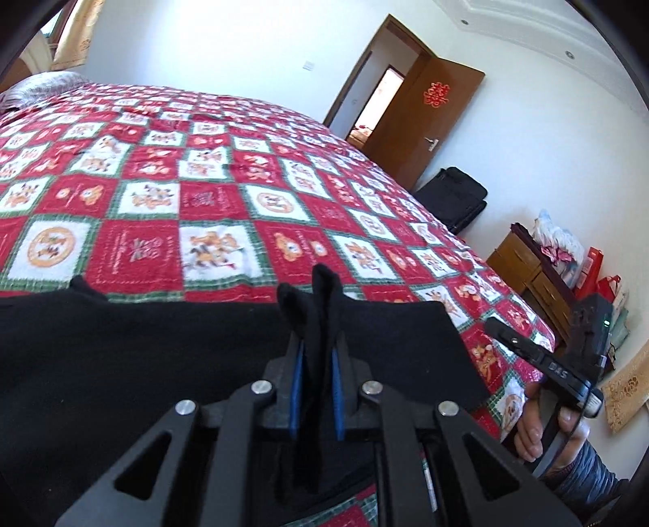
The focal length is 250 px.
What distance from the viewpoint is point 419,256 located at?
1.418 feet

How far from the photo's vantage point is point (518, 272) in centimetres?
116.4

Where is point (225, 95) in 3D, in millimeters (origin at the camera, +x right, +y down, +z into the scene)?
(-497, -986, 1020)

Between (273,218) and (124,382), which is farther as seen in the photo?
(273,218)

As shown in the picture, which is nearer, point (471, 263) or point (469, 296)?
point (469, 296)

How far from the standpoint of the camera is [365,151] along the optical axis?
2870 mm

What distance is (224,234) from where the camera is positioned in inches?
9.38

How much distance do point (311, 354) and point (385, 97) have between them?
5085 mm

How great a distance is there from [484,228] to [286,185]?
2138 mm

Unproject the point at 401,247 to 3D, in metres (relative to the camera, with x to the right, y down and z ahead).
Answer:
(0.151, -0.051, 0.423)

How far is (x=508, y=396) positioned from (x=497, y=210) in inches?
84.56

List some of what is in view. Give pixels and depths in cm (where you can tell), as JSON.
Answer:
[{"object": "black suitcase", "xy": [454, 199], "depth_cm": 193.7}, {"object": "brown door", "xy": [422, 126], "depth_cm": 213.9}, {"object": "wooden cabinet", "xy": [531, 276]}]

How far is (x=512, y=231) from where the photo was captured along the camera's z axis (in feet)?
3.907

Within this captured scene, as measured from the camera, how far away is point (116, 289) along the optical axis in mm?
139

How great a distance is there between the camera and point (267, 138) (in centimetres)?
53.3

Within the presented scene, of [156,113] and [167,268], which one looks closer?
[167,268]

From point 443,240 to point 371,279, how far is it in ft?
1.293

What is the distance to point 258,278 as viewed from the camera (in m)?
0.216
